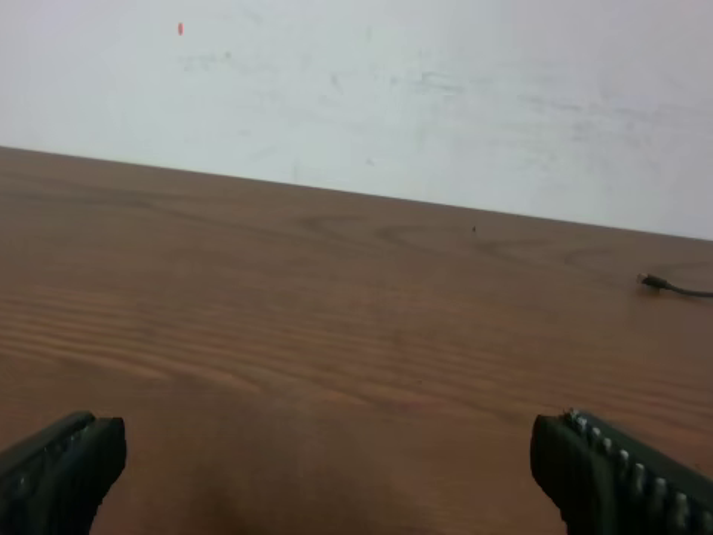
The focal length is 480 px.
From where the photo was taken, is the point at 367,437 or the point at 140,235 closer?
the point at 367,437

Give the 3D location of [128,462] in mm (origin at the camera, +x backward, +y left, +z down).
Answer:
(-257, 126, 108)

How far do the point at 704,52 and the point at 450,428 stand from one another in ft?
1.669

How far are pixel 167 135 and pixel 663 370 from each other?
573 mm

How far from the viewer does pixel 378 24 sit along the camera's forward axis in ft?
1.709

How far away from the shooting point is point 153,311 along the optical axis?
0.369 meters

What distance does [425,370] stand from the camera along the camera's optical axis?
0.356m

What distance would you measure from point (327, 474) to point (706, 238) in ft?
2.053

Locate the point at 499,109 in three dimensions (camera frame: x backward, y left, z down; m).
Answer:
(-0.567, -0.165, -0.183)

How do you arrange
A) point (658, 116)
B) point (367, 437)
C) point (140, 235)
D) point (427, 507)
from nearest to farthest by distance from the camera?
point (427, 507) < point (367, 437) < point (140, 235) < point (658, 116)

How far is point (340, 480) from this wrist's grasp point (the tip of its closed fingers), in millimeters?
195

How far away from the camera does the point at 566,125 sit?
0.576 m

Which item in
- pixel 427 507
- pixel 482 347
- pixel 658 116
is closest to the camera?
pixel 427 507

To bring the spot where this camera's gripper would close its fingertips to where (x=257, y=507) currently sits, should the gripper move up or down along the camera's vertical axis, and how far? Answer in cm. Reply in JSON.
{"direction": "down", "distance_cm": 9.2}

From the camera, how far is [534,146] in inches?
23.19

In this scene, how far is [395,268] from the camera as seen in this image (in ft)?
1.563

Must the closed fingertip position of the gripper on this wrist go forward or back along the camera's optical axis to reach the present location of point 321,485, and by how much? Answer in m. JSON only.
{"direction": "forward", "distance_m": 0.170}

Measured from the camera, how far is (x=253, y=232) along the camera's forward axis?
1.626 feet

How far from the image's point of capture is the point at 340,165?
605 millimetres

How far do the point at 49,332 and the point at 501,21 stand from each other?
0.518 meters

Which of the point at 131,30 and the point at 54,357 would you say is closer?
the point at 54,357

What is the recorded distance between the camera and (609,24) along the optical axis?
519 mm

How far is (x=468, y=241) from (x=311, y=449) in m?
0.333

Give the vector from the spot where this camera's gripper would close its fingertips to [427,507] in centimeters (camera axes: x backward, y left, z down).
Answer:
(-16.9, -4.4, 9.7)

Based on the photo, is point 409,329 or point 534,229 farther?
point 534,229

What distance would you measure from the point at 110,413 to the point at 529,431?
0.265 m

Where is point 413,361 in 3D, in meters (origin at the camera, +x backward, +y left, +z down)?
(-0.362, -0.042, 0.070)
